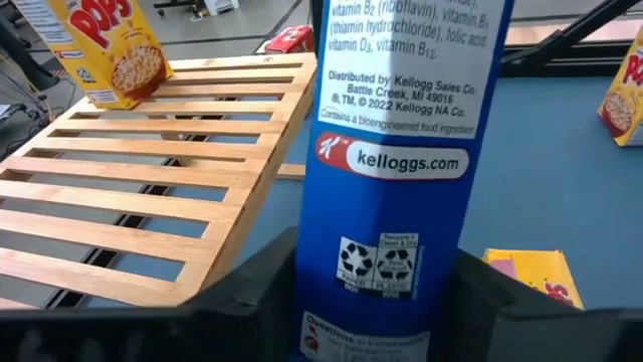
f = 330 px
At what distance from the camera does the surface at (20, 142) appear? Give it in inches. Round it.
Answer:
94 in.
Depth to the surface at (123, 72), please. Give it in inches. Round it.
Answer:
11 in.
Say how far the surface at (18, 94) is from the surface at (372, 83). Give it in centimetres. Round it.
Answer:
397 cm.
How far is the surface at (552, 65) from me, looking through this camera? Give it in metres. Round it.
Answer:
0.48 m.
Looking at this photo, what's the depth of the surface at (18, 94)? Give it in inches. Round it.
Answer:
112 in.
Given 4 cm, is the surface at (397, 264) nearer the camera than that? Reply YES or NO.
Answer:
NO.
